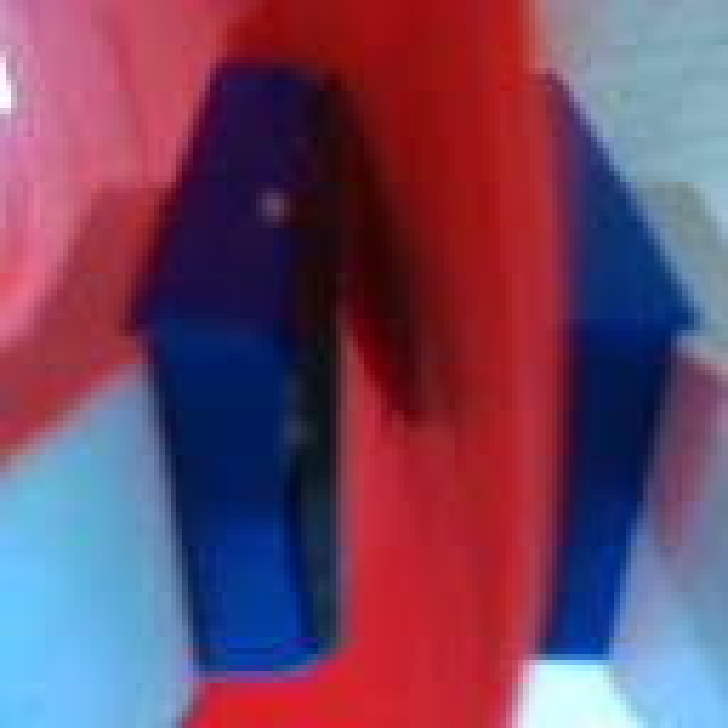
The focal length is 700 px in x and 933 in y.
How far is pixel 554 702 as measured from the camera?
0.879ft

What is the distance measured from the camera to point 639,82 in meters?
0.21

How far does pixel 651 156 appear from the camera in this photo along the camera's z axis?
0.725 feet

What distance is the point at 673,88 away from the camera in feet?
0.71
